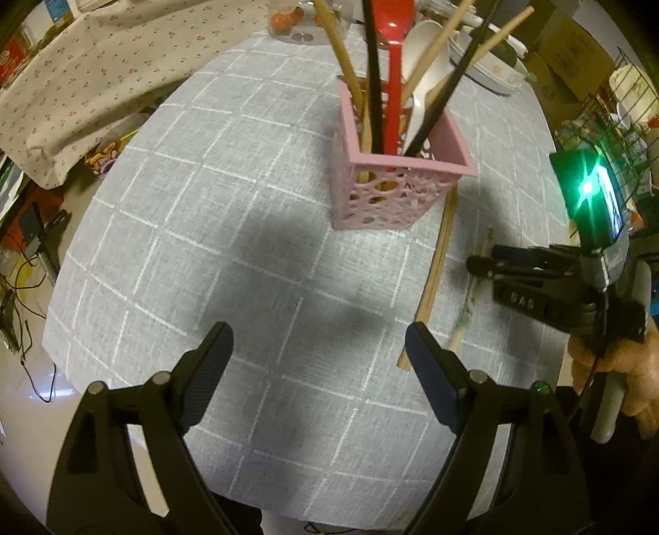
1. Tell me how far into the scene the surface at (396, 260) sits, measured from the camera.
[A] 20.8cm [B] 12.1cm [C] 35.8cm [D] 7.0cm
A
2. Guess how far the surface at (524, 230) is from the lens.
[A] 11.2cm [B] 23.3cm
B
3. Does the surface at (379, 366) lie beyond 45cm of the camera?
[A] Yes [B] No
B
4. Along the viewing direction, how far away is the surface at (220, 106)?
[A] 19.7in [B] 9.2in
B
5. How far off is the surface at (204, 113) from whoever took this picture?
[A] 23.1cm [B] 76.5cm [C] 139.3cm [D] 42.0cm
A
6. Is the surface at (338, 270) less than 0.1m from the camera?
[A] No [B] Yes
A
